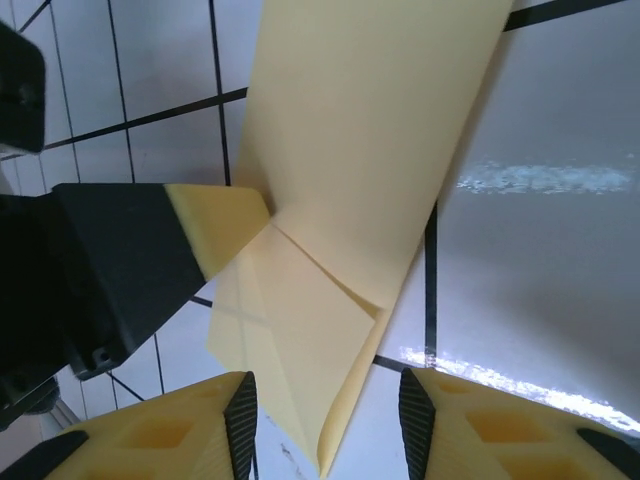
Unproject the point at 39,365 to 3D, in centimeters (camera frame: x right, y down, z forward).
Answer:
(-8.7, 3.8, 12.1)

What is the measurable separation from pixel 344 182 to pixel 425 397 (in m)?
0.080

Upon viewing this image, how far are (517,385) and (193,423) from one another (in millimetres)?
88

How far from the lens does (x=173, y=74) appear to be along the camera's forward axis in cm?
19.5

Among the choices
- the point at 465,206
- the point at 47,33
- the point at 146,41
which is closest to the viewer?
the point at 465,206

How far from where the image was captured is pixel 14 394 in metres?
0.109

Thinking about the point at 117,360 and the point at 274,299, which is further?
the point at 274,299

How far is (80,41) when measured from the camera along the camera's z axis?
0.866 ft

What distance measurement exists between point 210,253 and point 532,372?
103 mm

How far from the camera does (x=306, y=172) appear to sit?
147mm

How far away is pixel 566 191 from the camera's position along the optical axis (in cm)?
9.3

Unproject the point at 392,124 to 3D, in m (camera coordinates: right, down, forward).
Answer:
(0.022, -0.036, 0.120)

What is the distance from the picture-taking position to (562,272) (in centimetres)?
9.6

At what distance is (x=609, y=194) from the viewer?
0.287 ft

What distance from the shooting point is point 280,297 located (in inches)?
6.70

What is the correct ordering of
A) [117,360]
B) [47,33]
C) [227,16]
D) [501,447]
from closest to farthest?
[501,447] < [117,360] < [227,16] < [47,33]

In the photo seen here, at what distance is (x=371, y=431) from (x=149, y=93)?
20.1 centimetres

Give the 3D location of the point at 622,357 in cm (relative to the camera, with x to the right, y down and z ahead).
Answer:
(7.1, 2.6, 9.1)

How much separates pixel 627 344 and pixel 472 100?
0.070 m

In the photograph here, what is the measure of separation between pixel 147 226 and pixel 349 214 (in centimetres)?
6.7

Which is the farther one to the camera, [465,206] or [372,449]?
[372,449]

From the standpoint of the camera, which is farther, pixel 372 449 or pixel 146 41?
pixel 146 41

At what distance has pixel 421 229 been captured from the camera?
4.72 inches
